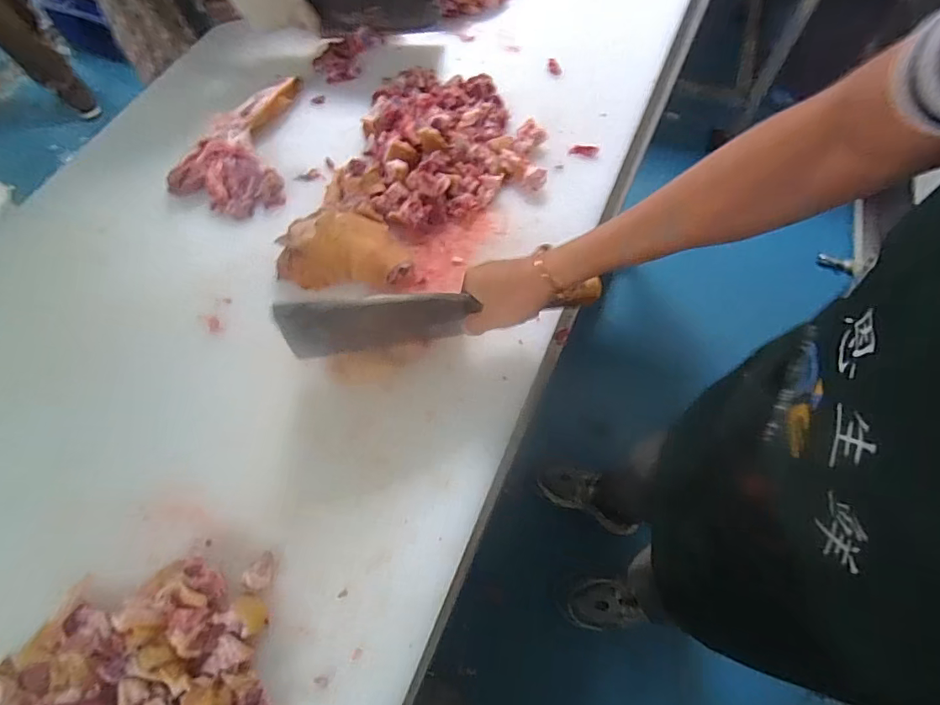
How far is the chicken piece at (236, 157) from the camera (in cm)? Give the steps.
Opposite edges: (168, 191), (300, 80)
True span ≈ 26.1 cm
Span in pixels = √((300 - 168)² + (191 - 80)²) = 172 px
Focal length ≈ 480 px
Distance from the camera = focal length × true span / span in pixels = 480 × 26.1 / 172 = 72.8 cm
